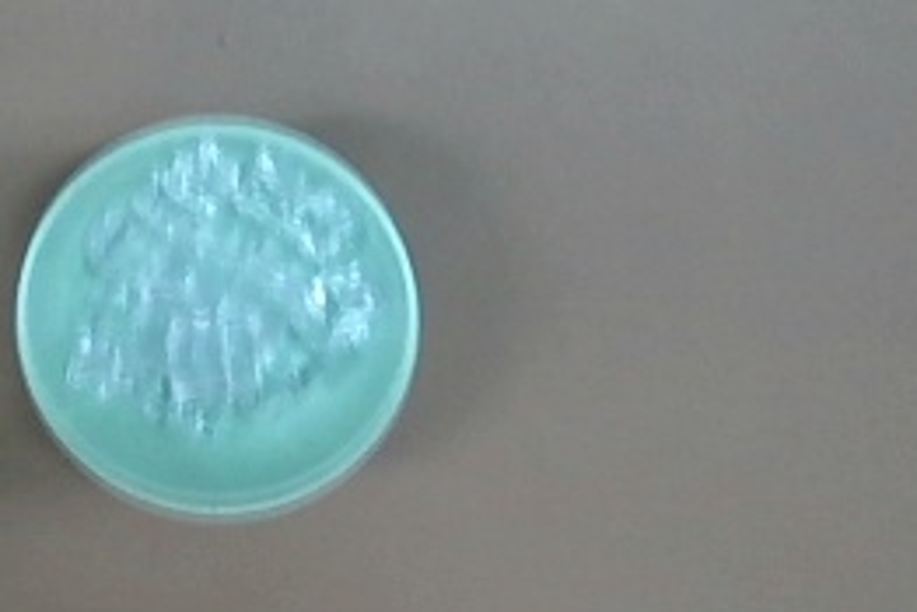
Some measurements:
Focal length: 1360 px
(1) how wide the pale green bowl is?
Solution: 134 mm.
